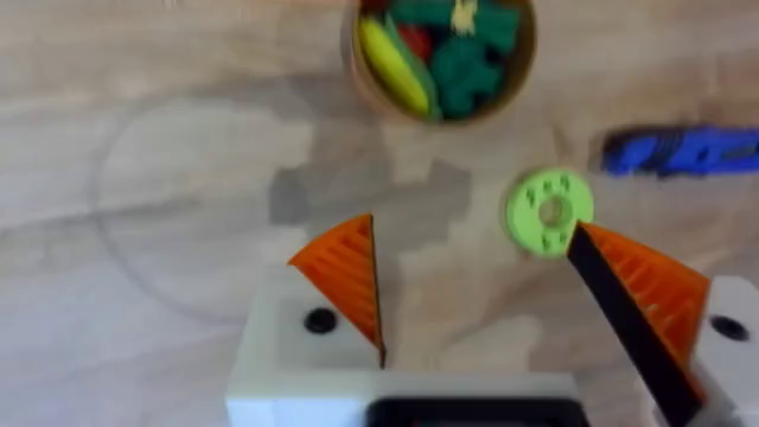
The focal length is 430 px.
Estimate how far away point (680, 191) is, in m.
0.48
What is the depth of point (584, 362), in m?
0.49
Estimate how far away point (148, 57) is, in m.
0.36
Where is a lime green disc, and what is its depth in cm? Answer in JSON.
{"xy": [549, 202], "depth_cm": 44.6}
